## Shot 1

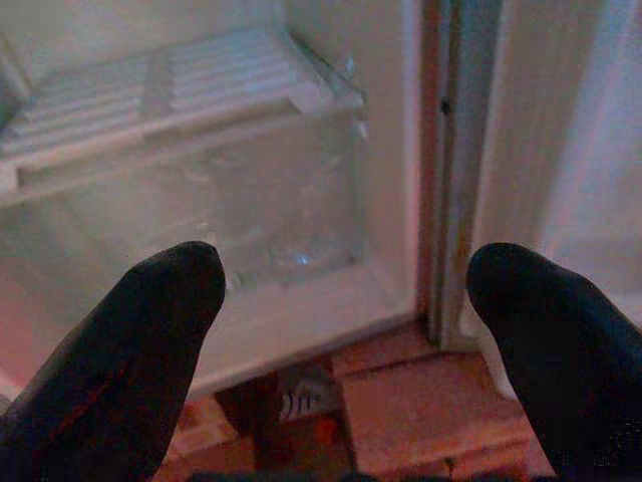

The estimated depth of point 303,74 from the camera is 34 cm.
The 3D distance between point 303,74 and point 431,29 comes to 12 cm.
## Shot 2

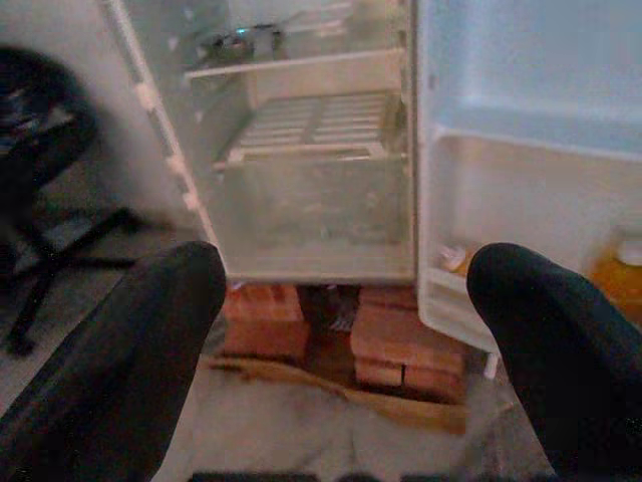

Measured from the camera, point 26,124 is 109 cm away.
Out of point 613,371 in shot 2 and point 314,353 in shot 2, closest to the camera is point 613,371 in shot 2.
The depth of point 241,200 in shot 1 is 42 cm.
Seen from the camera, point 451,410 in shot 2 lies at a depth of 76 cm.
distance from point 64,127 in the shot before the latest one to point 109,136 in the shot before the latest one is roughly 6 cm
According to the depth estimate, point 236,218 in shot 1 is 44 cm from the camera.
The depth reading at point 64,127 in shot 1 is 34 cm.
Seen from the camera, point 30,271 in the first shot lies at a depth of 40 cm.
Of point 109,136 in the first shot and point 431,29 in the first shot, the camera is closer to point 431,29 in the first shot.
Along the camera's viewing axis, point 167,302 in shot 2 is 7 cm out.
